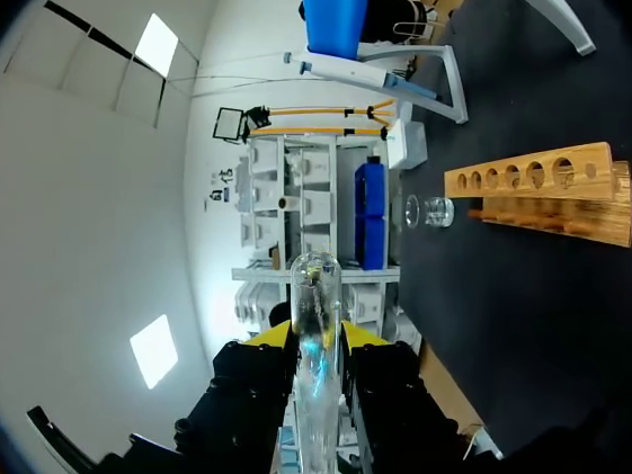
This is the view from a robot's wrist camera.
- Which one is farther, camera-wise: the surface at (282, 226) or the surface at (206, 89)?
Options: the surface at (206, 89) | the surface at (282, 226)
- the surface at (206, 89)
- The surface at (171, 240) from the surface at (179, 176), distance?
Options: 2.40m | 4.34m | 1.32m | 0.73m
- 0.73m
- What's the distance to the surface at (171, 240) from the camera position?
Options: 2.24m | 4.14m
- 2.24m
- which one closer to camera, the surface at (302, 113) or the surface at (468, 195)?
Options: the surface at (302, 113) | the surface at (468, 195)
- the surface at (468, 195)
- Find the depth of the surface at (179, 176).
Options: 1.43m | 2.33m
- 2.33m
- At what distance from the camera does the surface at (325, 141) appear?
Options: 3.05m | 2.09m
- 2.09m
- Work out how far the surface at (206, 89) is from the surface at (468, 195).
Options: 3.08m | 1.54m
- 3.08m
